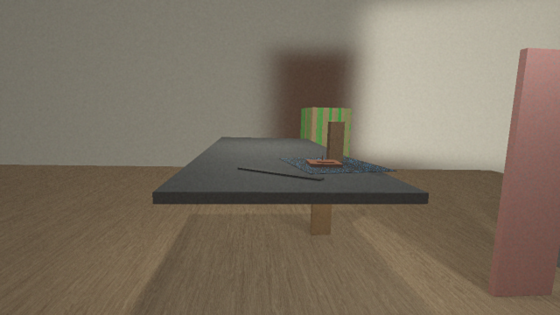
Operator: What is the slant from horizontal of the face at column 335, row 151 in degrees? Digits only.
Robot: 90
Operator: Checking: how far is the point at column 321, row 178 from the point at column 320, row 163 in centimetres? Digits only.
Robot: 21
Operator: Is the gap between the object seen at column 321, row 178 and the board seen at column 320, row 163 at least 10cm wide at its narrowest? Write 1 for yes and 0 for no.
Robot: 1
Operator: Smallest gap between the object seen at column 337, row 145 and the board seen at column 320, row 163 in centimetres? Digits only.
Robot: 1
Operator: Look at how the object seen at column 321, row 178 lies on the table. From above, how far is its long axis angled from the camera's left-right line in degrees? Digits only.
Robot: 30
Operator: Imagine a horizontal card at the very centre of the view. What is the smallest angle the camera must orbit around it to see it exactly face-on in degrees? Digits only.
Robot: 82
